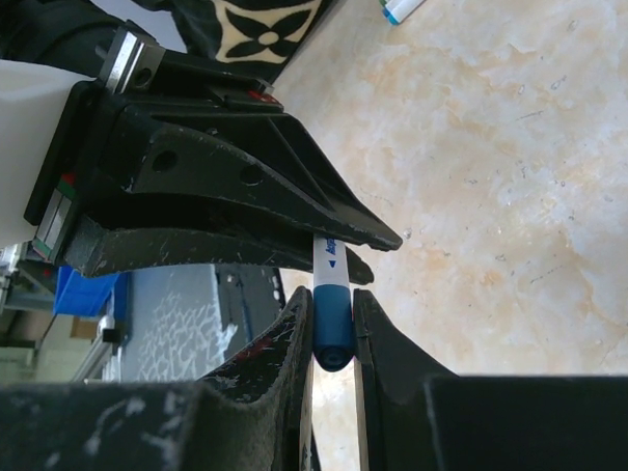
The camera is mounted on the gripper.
1. Please tell me whether point 340,238 or point 17,322 is farther from the camera.
point 17,322
2. Tell me: point 170,179 or point 396,363, which is nearer the camera?
point 396,363
3. What's the range from the camera to point 283,196?
about 16.5 cm
4. Which has the lower depth value, point 598,107 or point 271,255?
point 271,255
